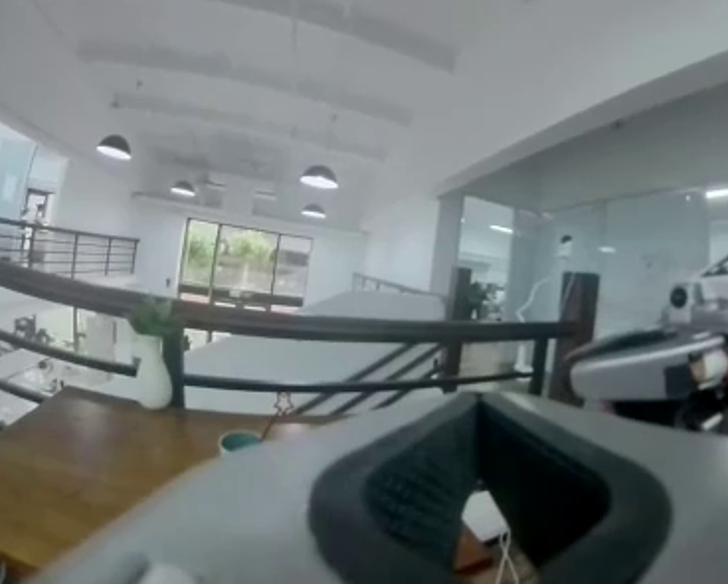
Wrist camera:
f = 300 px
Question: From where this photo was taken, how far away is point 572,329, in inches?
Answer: Maybe 49.5 inches.

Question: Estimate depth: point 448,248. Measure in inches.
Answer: Roughly 149.7 inches from the viewpoint.

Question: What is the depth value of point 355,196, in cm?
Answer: That's 723.6 centimeters.

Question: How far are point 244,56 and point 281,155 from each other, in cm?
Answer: Roughly 293.3 centimeters.

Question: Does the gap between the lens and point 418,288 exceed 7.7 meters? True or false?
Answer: false

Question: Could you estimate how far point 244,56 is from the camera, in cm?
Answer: Around 358.5 centimeters.

